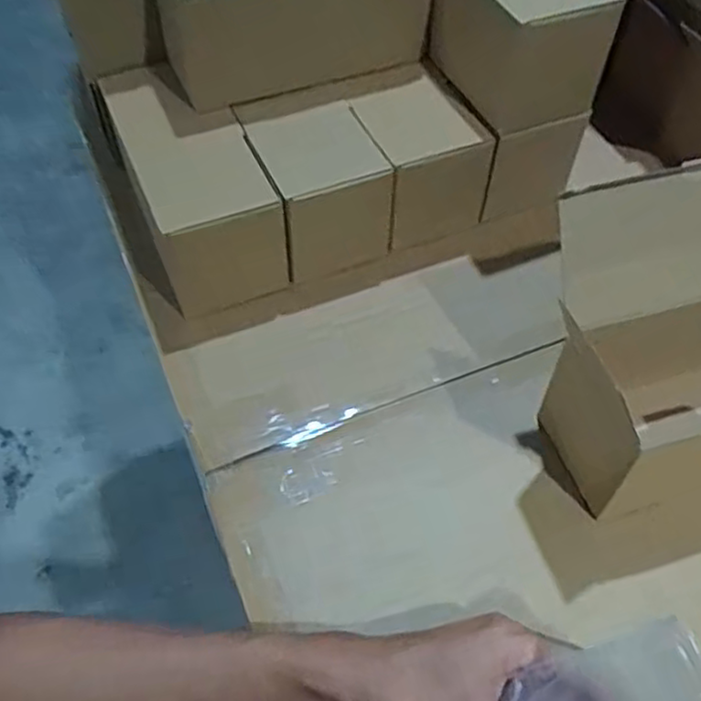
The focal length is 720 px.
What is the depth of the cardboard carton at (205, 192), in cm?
61.9
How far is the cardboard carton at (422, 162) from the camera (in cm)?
64.3
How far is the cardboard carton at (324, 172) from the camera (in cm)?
61.8
